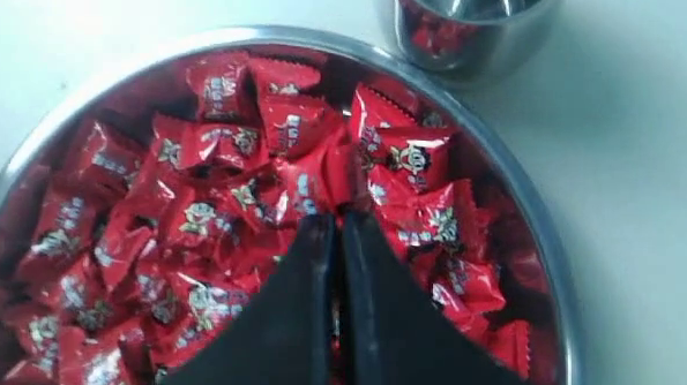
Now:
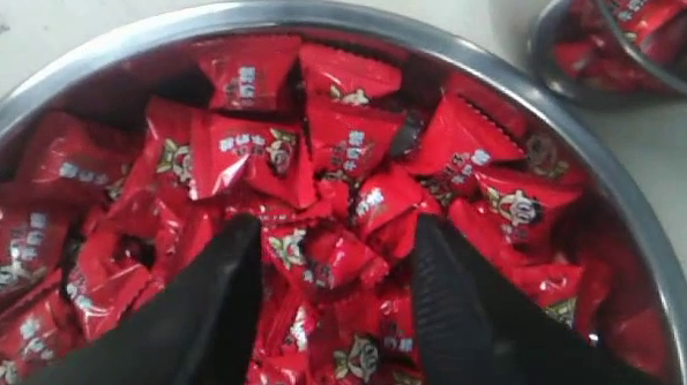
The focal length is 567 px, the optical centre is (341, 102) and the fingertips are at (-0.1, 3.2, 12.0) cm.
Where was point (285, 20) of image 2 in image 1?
[236, 40]
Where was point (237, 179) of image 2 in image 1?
[211, 155]
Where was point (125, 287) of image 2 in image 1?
[134, 242]
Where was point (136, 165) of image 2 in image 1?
[145, 162]
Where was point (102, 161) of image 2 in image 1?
[121, 155]
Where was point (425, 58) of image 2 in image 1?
[330, 55]
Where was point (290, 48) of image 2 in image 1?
[242, 61]
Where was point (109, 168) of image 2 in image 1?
[126, 162]
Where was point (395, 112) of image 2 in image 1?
[316, 98]
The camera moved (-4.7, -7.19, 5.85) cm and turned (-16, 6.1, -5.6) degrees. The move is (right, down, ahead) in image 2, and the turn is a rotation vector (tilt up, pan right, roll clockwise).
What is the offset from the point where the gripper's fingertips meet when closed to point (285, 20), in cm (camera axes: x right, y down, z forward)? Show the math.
Same point in image 1: (236, 40)
Lens distortion: small
Without the rotation = (236, 40) rotated by (16, -6.1, 5.6) degrees = (177, -148)
Disparity in y = -148 - 20 = -168 px
Pixels from centre = -148 - 102 = -250 px
Depth = (focal length * move down - pixels from centre * move ahead) / disparity = (567 * (-7.19) - (-250) * 5.85) / (-168) = (-4076.73 - (-1462.5)) / (-168) = -2614.23 / (-168) = 15.6 cm
Right of the camera = (x - centre x) * depth / focal length = (285 - 341) * 15.6 / 567 = -1.5 cm
Down from the camera = (y - centre y) * depth / focal length = (20 - 102) * 15.6 / 567 = -2.3 cm
Offset = (right, down, depth) - fingertips = (-1.5, -2.3, 15.6) - (-0.1, 3.2, 12.0) = (-1.4, -5.5, 3.6) cm
Is that point where the fingertips would close? no
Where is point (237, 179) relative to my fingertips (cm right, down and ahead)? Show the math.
Same point in image 1: (211, 155)
Lens distortion: small
Without the rotation = (211, 155) rotated by (16, -6.1, 5.6) degrees = (146, -22)
Disparity in y = -22 - 179 = -201 px
Pixels from centre = -22 - 102 = -124 px
Depth = (focal length * move down - pixels from centre * move ahead) / disparity = (567 * (-7.19) - (-124) * 5.85) / (-201) = (-4076.73 - (-725.4)) / (-201) = -3351.33 / (-201) = 16.7 cm
Right of the camera = (x - centre x) * depth / focal length = (237 - 341) * 16.7 / 567 = -3.1 cm
Down from the camera = (y - centre y) * depth / focal length = (179 - 102) * 16.7 / 567 = 2.3 cm
Offset = (right, down, depth) - fingertips = (-3.1, 2.3, 16.7) - (-0.1, 3.2, 12.0) = (-3.0, -0.9, 4.7) cm
Is that point where the fingertips would close? no
